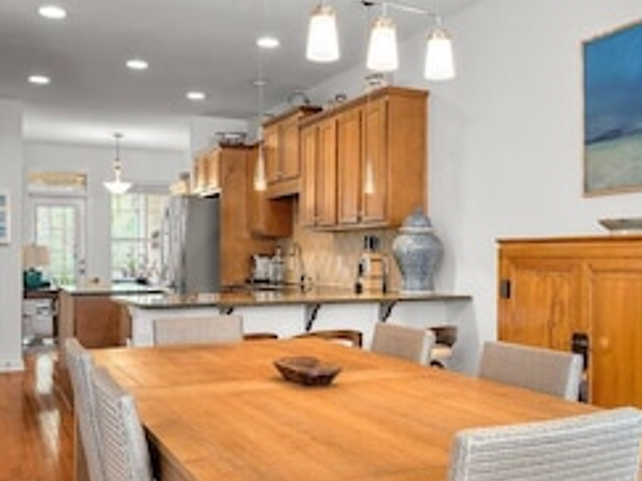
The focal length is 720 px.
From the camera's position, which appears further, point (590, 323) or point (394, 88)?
point (394, 88)

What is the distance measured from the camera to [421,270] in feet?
15.5

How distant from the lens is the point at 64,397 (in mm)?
5870

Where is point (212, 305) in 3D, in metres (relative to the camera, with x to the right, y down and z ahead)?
(-0.60, 0.37, 4.05)

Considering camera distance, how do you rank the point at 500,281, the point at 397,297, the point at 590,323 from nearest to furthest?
the point at 590,323, the point at 500,281, the point at 397,297

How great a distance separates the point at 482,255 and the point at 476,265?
0.29ft

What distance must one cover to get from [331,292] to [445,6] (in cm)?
254

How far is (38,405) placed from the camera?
559 centimetres

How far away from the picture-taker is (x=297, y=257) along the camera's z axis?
7.17 meters

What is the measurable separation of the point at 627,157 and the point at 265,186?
4.03 m

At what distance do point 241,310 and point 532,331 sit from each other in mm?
1669

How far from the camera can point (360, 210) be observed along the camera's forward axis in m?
5.19

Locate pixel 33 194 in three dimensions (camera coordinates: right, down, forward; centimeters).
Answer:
(-411, -64, 1047)

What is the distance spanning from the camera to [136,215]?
11.2 m

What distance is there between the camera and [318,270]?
22.0 feet

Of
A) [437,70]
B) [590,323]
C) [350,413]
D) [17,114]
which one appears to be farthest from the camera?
[17,114]

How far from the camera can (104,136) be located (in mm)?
9723

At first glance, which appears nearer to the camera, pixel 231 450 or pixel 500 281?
pixel 231 450

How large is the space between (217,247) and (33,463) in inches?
145

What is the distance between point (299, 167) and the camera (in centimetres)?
614

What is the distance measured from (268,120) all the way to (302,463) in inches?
221

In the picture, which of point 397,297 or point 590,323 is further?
point 397,297

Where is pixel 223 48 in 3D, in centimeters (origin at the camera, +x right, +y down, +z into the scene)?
(-73, -143, 552)
